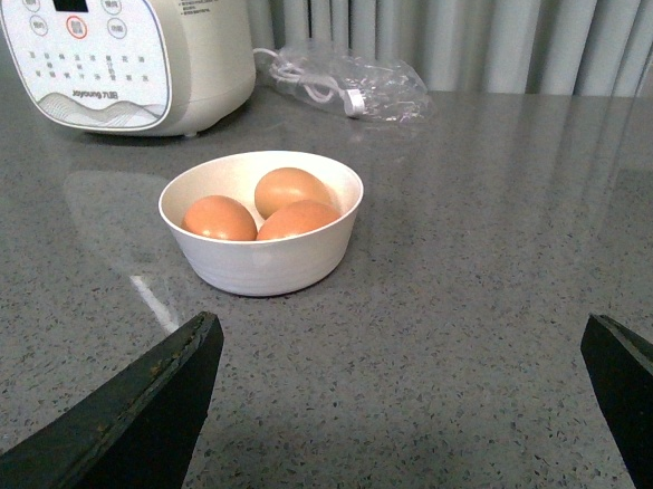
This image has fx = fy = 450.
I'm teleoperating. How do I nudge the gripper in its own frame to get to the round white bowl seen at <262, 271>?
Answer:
left 5.8 centimeters, down 6.7 centimeters and forward 11.3 centimeters
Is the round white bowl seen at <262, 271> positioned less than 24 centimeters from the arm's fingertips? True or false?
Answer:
true
